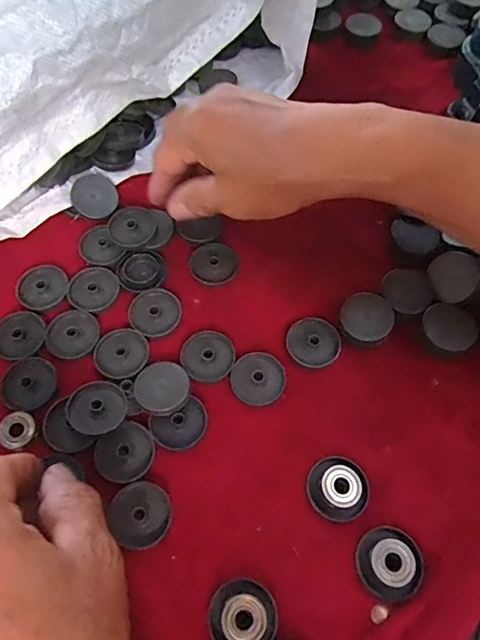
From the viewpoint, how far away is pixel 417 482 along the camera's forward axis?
0.271 m

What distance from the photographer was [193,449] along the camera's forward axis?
277 mm

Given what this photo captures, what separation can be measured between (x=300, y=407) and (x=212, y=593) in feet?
0.360

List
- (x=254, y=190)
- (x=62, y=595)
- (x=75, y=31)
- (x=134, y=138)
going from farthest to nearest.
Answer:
(x=134, y=138), (x=75, y=31), (x=254, y=190), (x=62, y=595)

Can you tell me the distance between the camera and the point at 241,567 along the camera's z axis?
0.821 ft

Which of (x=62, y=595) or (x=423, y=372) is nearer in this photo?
(x=62, y=595)

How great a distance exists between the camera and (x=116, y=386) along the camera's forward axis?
0.288 m

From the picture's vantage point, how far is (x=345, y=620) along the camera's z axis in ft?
0.793

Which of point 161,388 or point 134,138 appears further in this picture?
point 134,138

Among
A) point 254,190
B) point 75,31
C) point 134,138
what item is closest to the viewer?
point 254,190

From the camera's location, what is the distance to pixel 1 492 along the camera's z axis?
0.609 feet

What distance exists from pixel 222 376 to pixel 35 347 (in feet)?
0.391

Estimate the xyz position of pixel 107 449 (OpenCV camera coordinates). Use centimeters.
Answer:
(-7.5, 7.3, 27.2)

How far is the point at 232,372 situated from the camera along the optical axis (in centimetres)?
29.8

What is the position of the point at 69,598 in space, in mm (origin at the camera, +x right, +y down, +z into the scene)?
(-59, 96, 165)

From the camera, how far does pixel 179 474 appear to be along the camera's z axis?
0.888 ft

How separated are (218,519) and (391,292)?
0.578ft

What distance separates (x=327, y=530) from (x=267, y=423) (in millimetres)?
66

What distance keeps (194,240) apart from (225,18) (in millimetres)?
173

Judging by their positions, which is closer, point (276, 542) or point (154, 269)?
point (276, 542)

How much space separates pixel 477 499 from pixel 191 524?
0.156m

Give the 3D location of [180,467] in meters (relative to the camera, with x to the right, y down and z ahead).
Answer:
(-0.034, 0.084, 0.272)

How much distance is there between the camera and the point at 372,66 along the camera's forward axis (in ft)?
1.377
